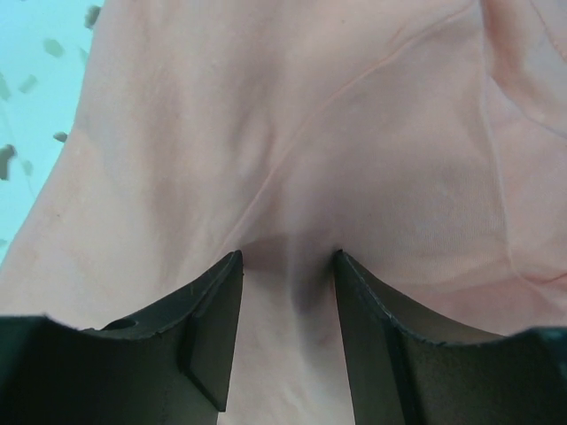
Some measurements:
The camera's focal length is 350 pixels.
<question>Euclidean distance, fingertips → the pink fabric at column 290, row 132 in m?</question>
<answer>0.053</answer>
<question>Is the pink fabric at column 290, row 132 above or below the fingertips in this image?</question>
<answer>above</answer>
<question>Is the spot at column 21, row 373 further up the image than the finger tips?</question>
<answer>no</answer>
